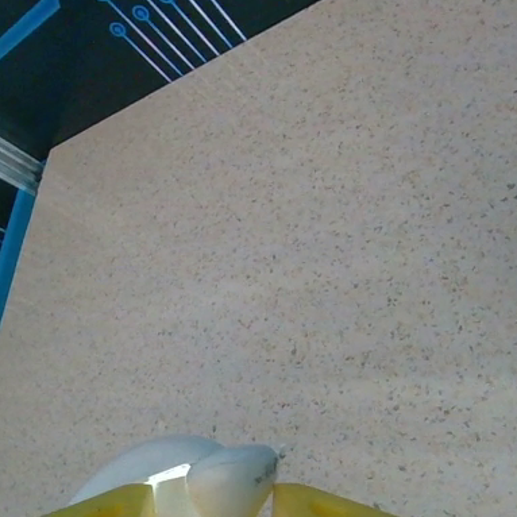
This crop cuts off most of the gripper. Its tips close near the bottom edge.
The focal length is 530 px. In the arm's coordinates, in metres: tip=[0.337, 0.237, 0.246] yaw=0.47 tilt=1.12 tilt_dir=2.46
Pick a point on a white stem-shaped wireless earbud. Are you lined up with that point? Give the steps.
White stem-shaped wireless earbud: pixel (231, 483)
Spot straight below the gripper: (212, 510)
Error right in the picture ≈ 0.010 m
Error up in the picture ≈ 0.003 m
Picture right, in the arm's axes = (cos(yaw), sin(yaw)) = (cos(0.47), sin(0.47)) = (0.892, 0.453)
Picture up, in the arm's axes = (-sin(yaw), cos(yaw)) = (-0.453, 0.892)
Move = error right * picture right + error up * picture up = 0.010 * (0.892, 0.453) + 0.003 * (-0.453, 0.892) = (0.008, 0.007) m
Target = tip + move = (0.337, 0.237) + (0.008, 0.007) = (0.345, 0.244) m
Distance to move = sqrt(0.008^2 + 0.007^2) = 0.011 m
Lined up (within 0.02 m)? 0.011 < 0.02, so yes
